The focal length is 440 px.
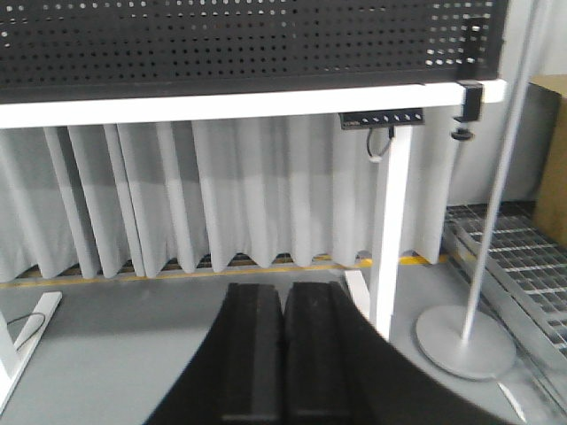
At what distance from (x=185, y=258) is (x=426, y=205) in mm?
897

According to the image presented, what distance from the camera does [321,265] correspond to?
167.8 cm

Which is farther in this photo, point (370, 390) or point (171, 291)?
point (171, 291)

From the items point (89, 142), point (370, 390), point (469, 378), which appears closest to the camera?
point (370, 390)

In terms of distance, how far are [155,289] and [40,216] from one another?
46.4 cm

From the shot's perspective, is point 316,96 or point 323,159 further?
point 323,159

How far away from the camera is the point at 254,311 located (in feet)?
0.32

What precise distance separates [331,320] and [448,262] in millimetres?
1733

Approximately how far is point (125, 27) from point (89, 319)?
1140mm

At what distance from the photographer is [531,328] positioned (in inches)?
47.76

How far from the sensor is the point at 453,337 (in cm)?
132.0

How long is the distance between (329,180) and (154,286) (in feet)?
2.42

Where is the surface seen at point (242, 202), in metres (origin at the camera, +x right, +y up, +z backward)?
(-0.146, -0.010, -1.560)

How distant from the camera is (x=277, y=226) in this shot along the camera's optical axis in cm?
163.0

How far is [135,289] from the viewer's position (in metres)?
1.59

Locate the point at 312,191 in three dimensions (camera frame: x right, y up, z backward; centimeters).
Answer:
(10.2, 2.7, -155.1)

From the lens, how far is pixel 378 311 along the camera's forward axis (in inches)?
48.21

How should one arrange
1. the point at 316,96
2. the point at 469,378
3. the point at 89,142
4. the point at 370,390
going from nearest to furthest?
the point at 370,390 < the point at 316,96 < the point at 469,378 < the point at 89,142

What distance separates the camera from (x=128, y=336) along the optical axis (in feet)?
4.57

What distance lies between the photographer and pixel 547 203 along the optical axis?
1461mm

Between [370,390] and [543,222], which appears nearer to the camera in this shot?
[370,390]

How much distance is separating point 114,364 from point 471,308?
3.411ft

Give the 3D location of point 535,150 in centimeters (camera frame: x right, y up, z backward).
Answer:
(96.6, 18.7, -170.0)
